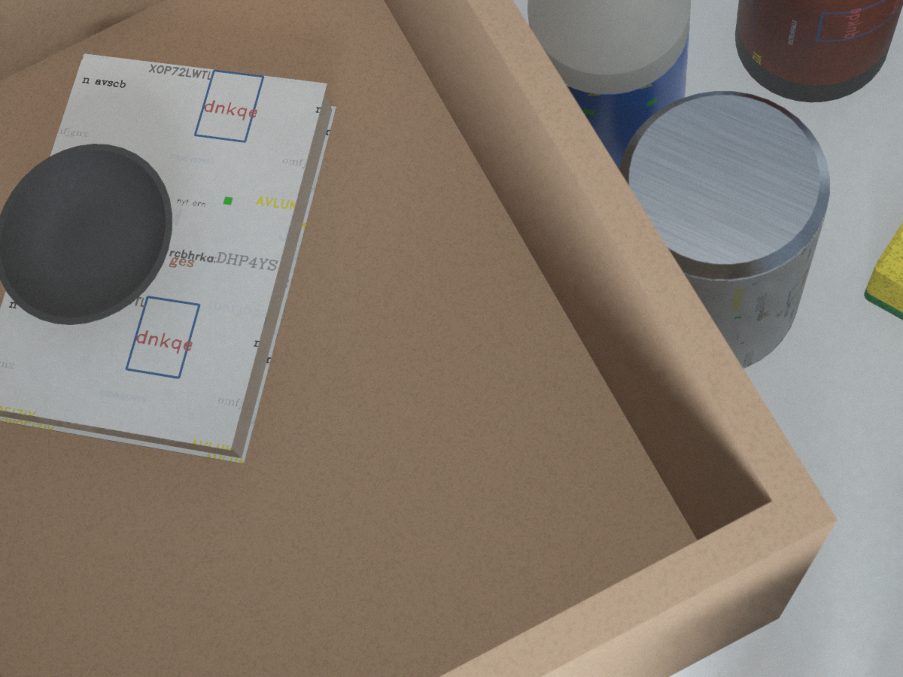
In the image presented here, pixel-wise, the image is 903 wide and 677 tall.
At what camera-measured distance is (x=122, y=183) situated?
0.612m

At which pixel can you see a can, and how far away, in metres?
(734,207), 0.495 metres

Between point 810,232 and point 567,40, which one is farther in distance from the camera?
point 567,40

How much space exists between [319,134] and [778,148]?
0.222 meters

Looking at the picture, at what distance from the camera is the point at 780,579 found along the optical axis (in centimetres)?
45.0

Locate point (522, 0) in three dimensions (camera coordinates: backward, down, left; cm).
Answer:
(-66.3, -15.7, -3.3)

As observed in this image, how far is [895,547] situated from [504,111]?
230mm

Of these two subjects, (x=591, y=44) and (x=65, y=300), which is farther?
(x=65, y=300)

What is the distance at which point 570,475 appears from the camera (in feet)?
1.899

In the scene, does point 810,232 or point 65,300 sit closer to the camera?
point 810,232

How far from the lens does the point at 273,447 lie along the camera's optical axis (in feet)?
1.963

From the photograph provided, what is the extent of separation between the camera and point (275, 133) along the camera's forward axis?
62.5cm

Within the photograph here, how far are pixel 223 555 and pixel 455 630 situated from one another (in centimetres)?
10.1

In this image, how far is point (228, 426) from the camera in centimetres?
58.1

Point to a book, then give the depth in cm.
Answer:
(209, 275), 60.5 cm

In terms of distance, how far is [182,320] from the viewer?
0.600 meters

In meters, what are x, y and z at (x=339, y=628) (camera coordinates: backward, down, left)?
(-0.569, 0.116, 0.045)

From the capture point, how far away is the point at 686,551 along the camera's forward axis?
39.6 cm

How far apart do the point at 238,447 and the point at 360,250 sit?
0.338 ft
